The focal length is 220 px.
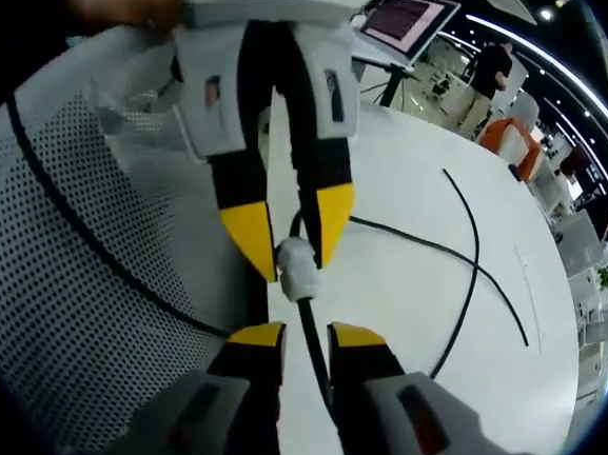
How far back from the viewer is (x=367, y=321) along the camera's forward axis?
8.51 inches

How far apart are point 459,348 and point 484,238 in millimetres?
243

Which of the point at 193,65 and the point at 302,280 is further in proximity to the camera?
the point at 302,280

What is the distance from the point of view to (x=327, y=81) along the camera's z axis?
87mm

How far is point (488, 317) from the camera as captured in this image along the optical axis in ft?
0.79

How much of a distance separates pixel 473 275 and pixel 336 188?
330 millimetres

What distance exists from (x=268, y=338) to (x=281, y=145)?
31.0 cm

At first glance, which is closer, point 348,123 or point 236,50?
point 236,50

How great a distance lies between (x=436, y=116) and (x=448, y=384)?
400.6 cm

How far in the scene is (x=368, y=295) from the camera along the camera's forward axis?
9.19 inches

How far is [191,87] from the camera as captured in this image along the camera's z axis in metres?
0.07

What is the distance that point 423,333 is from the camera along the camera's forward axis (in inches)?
8.52

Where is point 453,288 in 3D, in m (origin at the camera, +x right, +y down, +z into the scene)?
(0.216, 0.088, 0.260)

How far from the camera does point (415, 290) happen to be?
248 mm

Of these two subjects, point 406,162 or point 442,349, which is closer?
point 442,349

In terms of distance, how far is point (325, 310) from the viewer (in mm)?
216

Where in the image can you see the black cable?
(311, 335)

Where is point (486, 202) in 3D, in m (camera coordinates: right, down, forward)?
(0.455, -0.062, 0.415)
